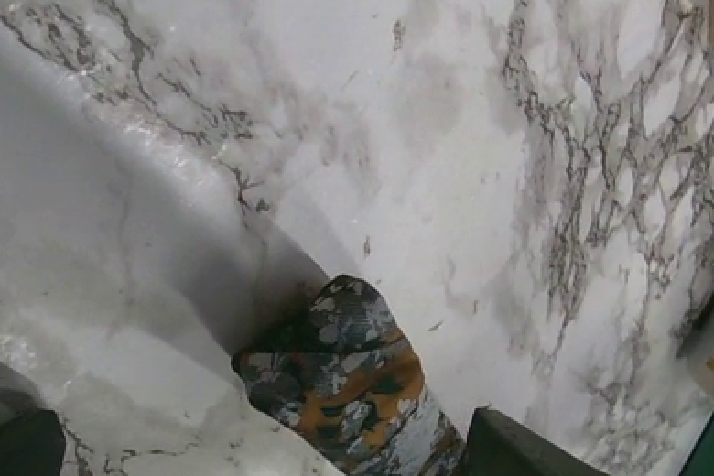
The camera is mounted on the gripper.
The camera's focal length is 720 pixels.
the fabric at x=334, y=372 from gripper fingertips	1.8 centimetres
